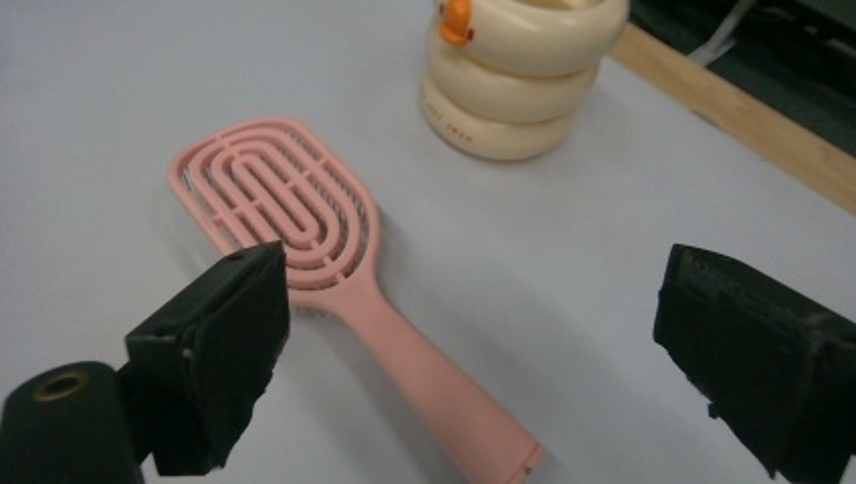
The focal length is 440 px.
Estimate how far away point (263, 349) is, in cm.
8.0
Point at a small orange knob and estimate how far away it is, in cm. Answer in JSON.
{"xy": [459, 31], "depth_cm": 21.0}
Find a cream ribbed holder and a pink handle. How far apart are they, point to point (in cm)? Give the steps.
Cream ribbed holder: pixel (517, 51), depth ≈ 20.8 cm
Pink handle: pixel (495, 450), depth ≈ 16.3 cm
Gap across the image ≈ 17.0 cm
Depth gap = 20.8 - 16.3 = 4.5 cm
Total distance = √(gap across the image² + depth gap²) = √(17.0² + 4.5²) = 17.6 cm
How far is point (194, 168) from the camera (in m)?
0.212
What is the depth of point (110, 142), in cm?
25.2
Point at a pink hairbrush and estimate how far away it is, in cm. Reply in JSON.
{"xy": [265, 188], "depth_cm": 21.7}
